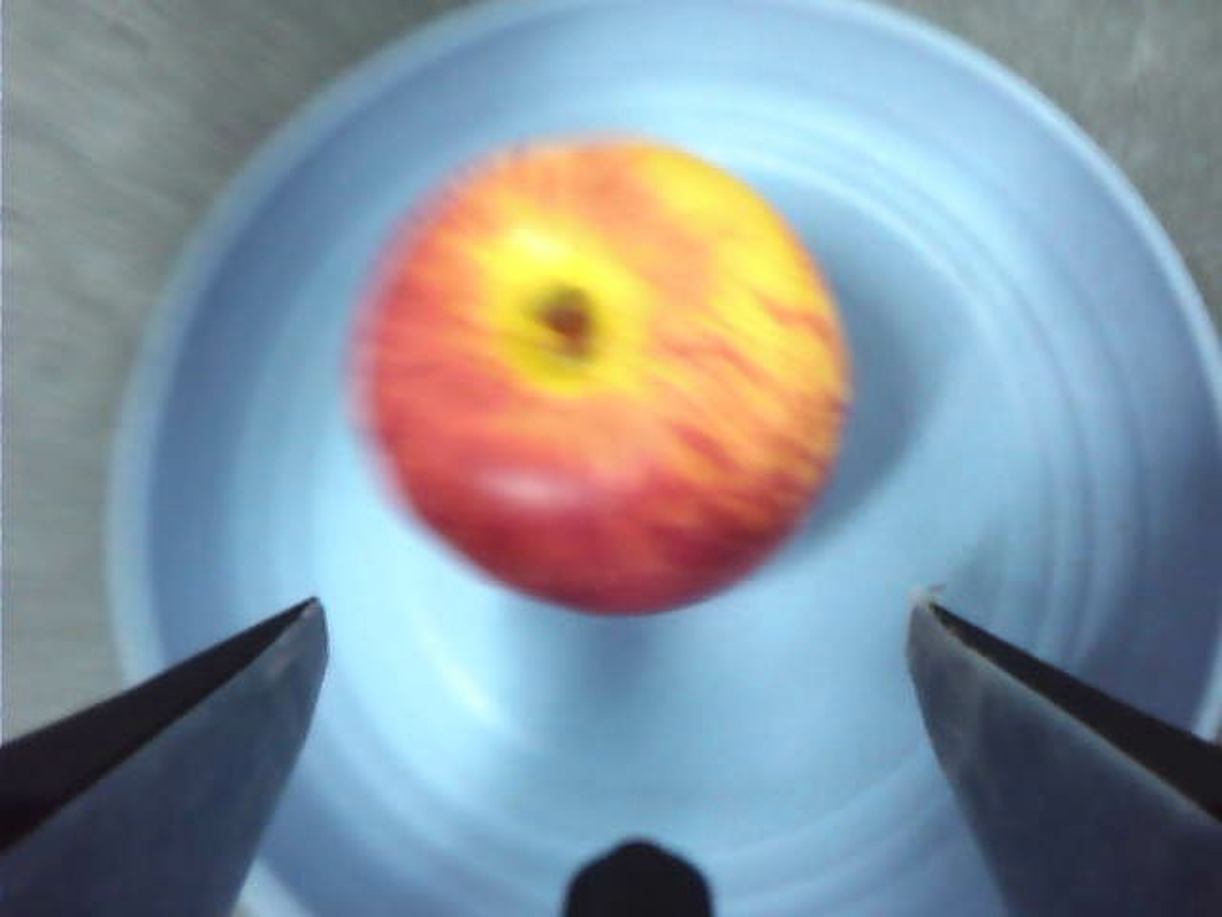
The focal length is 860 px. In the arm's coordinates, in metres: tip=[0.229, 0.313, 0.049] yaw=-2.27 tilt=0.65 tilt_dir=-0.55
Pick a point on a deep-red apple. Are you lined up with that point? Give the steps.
Deep-red apple: at (602, 373)
Going straight down, the gripper lands at: (625, 621)
Offset right in the image ≈ 0.001 m
Offset up in the image ≈ 0.027 m
Image right, in the arm's axes = (cos(yaw), sin(yaw)) = (cos(-2.27), sin(-2.27)) = (-0.644, -0.765)
Image up, in the arm's axes = (-sin(yaw), cos(yaw)) = (0.765, -0.644)
Move = offset right × image right + offset up × image up = 0.001 × (-0.644, -0.765) + 0.027 × (0.765, -0.644) = (0.020, -0.018) m
New position = tip + move = (0.229, 0.313) + (0.020, -0.018) = (0.249, 0.295) m
Distance to move = √(0.020² + (-0.018)²) = 0.027 m
Lined up (within 0.02 m)? 0.027 ≥ 0.02, so no
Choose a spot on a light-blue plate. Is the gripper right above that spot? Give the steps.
Light-blue plate: at (1012, 287)
Going straight down, the gripper lands at: (625, 621)
Offset right in the image ≈ 0.073 m
Offset up in the image ≈ 0.067 m
Image right, in the arm's axes = (cos(yaw), sin(yaw)) = (cos(-2.27), sin(-2.27)) = (-0.644, -0.765)
Image up, in the arm's axes = (-sin(yaw), cos(yaw)) = (0.765, -0.644)
Move = offset right × image right + offset up × image up = 0.073 × (-0.644, -0.765) + 0.067 × (0.765, -0.644) = (0.004, -0.099) m
New position = tip + move = (0.229, 0.313) + (0.004, -0.099) = (0.233, 0.214) m
Distance to move = √(0.004² + (-0.099)²) = 0.099 m
Lined up (within 0.02 m)? 0.099 ≥ 0.02, so no
